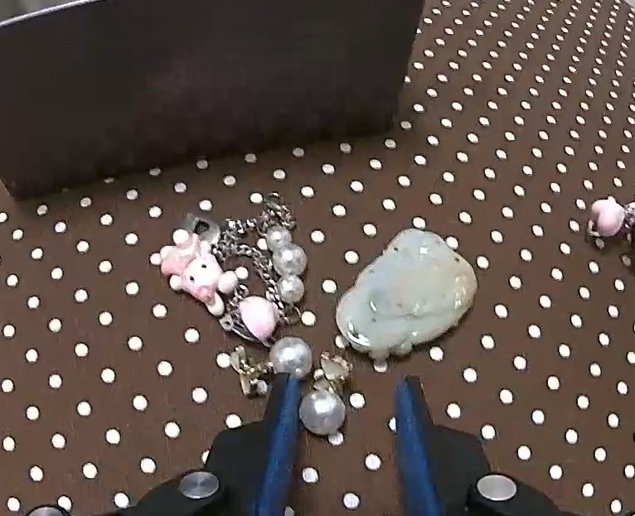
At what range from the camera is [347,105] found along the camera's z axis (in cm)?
16.4

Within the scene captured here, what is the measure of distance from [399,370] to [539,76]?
0.16m

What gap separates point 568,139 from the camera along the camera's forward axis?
18.9 centimetres

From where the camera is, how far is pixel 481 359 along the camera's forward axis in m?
0.14

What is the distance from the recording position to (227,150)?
169 millimetres

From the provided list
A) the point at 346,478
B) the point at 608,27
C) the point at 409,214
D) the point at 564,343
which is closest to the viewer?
the point at 346,478

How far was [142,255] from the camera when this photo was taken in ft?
0.49

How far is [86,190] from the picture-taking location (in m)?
0.16

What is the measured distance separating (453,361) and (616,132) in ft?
0.46

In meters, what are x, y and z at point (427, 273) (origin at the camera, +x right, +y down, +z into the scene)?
(0.031, 0.004, 0.141)

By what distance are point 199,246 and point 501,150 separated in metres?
0.12

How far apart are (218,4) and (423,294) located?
95 millimetres

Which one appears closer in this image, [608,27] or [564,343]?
[564,343]

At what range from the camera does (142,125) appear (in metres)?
0.15

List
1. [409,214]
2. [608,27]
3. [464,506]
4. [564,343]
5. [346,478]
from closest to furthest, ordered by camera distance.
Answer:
1. [464,506]
2. [346,478]
3. [564,343]
4. [409,214]
5. [608,27]

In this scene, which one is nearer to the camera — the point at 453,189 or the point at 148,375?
the point at 148,375

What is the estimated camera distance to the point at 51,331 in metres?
0.14

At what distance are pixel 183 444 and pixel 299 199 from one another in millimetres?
84

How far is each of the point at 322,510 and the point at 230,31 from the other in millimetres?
127

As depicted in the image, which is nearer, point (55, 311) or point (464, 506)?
point (464, 506)

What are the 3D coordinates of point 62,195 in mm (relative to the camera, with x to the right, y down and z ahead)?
(-88, -21, 159)

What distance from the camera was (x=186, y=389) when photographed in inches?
5.13

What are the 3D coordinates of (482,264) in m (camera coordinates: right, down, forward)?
(0.052, 0.002, 0.156)
